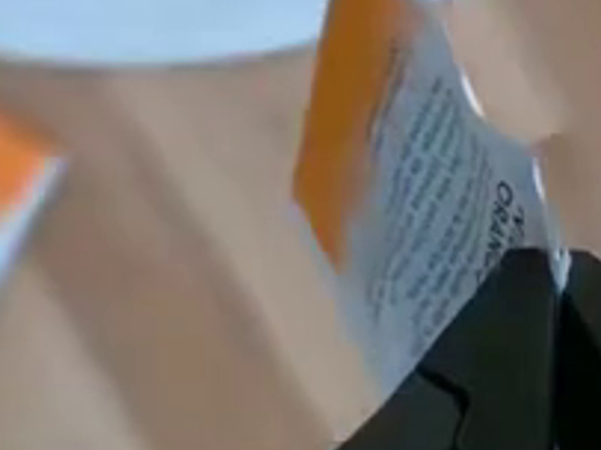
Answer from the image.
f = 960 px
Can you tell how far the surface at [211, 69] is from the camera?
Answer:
Somewhere near 9.0 inches.
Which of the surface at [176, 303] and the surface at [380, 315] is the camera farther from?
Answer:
The farther one is the surface at [176, 303].
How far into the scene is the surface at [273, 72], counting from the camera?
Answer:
Roughly 8.9 inches.
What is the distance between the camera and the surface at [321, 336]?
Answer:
Estimated at 9.4 inches.
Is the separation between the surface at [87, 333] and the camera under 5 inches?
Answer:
No.
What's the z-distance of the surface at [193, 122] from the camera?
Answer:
I'd say 9.2 inches.
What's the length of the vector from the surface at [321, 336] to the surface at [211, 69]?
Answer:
~2.7 inches
